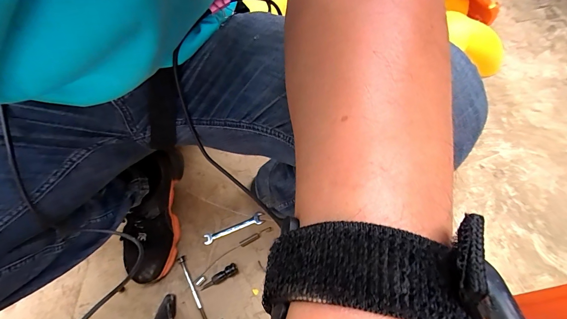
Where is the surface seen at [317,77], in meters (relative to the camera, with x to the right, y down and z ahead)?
(0.014, -0.033, 0.117)

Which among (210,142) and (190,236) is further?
(190,236)

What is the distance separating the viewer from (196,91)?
342mm

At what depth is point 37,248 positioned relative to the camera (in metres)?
0.367

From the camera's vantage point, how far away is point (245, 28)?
0.966 ft

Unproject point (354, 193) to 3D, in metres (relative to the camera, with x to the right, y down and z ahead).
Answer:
(0.020, 0.010, 0.082)

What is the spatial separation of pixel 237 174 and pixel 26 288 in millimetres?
386

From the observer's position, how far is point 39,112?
1.082 feet

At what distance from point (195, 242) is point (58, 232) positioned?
0.255m

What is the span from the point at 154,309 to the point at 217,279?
13.4cm

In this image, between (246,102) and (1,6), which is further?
(246,102)

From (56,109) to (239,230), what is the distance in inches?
15.09

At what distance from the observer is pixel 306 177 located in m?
0.100

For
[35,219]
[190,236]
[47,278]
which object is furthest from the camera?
[190,236]

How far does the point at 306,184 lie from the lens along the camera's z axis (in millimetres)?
99

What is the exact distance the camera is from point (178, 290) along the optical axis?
0.563m

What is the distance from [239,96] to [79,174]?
24.5 cm

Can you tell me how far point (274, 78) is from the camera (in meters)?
0.247

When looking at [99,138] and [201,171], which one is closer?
[99,138]

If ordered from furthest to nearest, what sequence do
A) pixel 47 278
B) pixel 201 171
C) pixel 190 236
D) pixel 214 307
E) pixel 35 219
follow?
1. pixel 201 171
2. pixel 190 236
3. pixel 214 307
4. pixel 47 278
5. pixel 35 219

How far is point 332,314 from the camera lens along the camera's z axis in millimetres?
68

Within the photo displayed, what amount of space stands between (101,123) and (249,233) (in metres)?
0.350

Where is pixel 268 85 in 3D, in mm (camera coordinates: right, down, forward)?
(-13, -65, 253)
